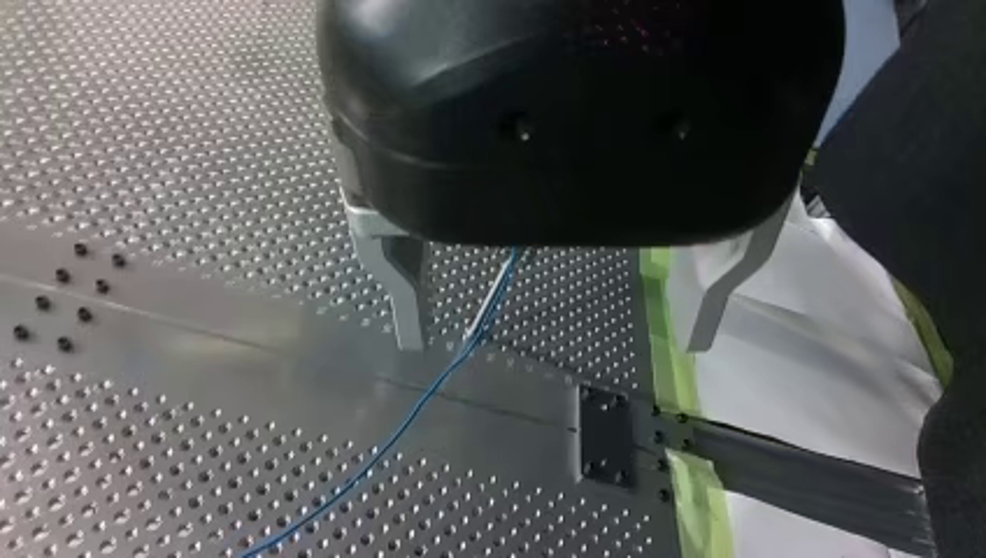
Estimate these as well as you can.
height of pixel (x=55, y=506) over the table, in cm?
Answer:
0.0
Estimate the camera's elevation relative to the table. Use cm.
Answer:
49.4
